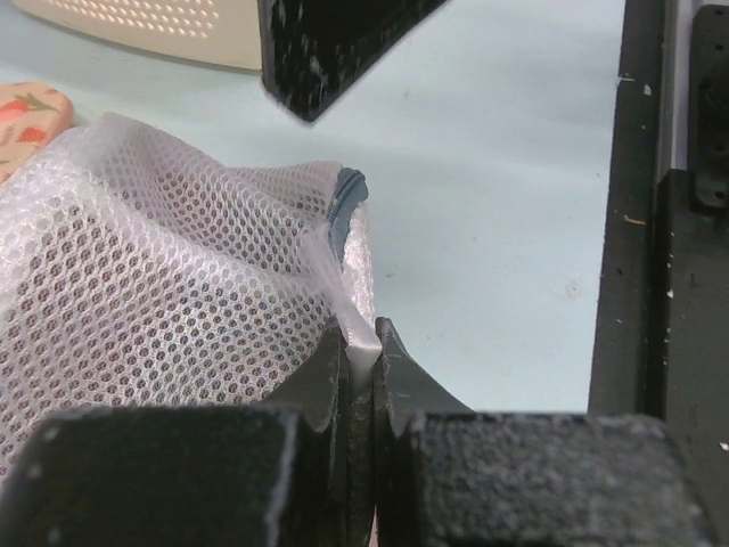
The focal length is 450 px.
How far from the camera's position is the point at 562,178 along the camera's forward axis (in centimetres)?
32.4

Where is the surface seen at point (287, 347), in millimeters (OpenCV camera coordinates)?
(-26, 22, 142)

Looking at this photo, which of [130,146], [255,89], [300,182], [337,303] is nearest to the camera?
[337,303]

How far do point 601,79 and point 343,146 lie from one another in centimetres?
21.8

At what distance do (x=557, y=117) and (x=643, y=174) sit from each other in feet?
0.251

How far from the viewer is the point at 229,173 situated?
0.173 m

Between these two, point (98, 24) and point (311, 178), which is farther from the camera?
point (98, 24)

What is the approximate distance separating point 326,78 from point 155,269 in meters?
0.079

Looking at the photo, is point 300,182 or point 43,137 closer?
point 300,182

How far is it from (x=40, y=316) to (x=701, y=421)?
1.031 ft

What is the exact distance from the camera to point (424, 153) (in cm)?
34.1

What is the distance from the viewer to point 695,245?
29.1cm

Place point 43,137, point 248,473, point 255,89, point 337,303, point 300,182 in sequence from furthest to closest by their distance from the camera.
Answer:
1. point 255,89
2. point 43,137
3. point 300,182
4. point 337,303
5. point 248,473

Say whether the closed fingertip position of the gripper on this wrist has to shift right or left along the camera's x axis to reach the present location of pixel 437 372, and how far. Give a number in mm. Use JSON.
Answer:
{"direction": "right", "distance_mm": 45}

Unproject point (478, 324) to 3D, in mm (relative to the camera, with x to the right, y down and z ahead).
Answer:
(71, 30, 285)

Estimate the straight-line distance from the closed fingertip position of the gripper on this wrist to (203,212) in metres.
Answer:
0.076

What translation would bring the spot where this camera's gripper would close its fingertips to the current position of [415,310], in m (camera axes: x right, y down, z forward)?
(0.032, 0.004, 0.142)

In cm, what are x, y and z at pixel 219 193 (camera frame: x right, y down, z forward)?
(-5.6, -3.2, 16.8)

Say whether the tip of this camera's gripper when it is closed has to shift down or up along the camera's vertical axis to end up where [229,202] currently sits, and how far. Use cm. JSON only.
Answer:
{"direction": "up", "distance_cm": 4.6}

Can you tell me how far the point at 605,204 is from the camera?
31.3 cm

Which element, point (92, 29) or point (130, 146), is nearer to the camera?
point (130, 146)

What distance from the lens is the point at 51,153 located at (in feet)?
0.438

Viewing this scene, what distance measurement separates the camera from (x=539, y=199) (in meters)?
0.318

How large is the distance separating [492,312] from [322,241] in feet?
0.616

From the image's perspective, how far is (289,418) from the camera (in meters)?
0.036

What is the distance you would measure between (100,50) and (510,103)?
384mm

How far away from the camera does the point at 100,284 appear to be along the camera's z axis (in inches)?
5.03
